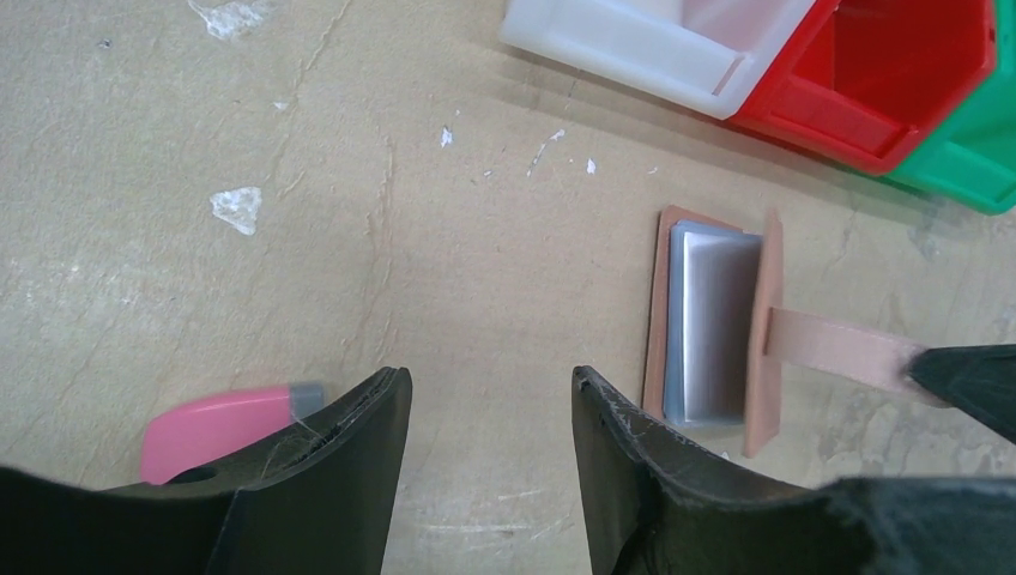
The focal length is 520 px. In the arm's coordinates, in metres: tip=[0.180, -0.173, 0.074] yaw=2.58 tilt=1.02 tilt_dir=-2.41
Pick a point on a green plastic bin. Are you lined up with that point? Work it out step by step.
Green plastic bin: at (961, 167)
Going straight down, the gripper lands at: (429, 373)
Offset right in the image ≈ 0.301 m
Offset up in the image ≈ 0.119 m
Image right, in the arm's axes = (cos(yaw), sin(yaw)) = (cos(2.58), sin(2.58)) = (-0.846, 0.533)
Image up, in the arm's axes = (-sin(yaw), cos(yaw)) = (-0.533, -0.846)
Move = offset right · image right + offset up · image up = 0.301 · (-0.846, 0.533) + 0.119 · (-0.533, -0.846) = (-0.318, 0.060) m
Target = tip + move = (0.180, -0.173) + (-0.318, 0.060) = (-0.138, -0.113) m
Distance to move = √((-0.318)² + 0.060²) = 0.324 m
Lined up (within 0.02 m)? 0.324 ≥ 0.02, so no
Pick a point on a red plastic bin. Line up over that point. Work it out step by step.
Red plastic bin: at (883, 60)
Going straight down, the gripper lands at: (429, 373)
Offset right in the image ≈ 0.253 m
Offset up in the image ≈ 0.179 m
Image right, in the arm's axes = (cos(yaw), sin(yaw)) = (cos(2.58), sin(2.58)) = (-0.846, 0.533)
Image up, in the arm's axes = (-sin(yaw), cos(yaw)) = (-0.533, -0.846)
Move = offset right · image right + offset up · image up = 0.253 · (-0.846, 0.533) + 0.179 · (-0.533, -0.846) = (-0.309, -0.017) m
Target = tip + move = (0.180, -0.173) + (-0.309, -0.017) = (-0.129, -0.190) m
Distance to move = √((-0.309)² + (-0.017)²) = 0.309 m
Lined up to begin with (within 0.02 m)? 0.309 ≥ 0.02, so no
